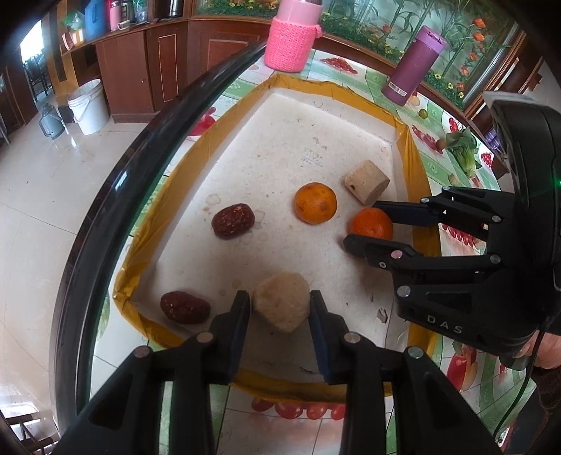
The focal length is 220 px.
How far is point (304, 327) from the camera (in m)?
0.133
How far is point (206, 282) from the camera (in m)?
0.131
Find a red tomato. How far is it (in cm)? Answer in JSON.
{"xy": [289, 411], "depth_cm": 10.9}
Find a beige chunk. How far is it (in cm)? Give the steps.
Location: (281, 297)
Edge pixels: (263, 280), (306, 317)
Size in the image = sqrt((306 - 263)**2 + (317 - 280)**2) = 57 px
Physical size ~ 2.9 cm
Distance from the camera = focal length * physical size / size in the image = 220 * 2.9 / 57 = 11.2 cm
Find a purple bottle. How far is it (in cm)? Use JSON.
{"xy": [404, 78], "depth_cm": 29.4}
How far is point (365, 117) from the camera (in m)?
0.227
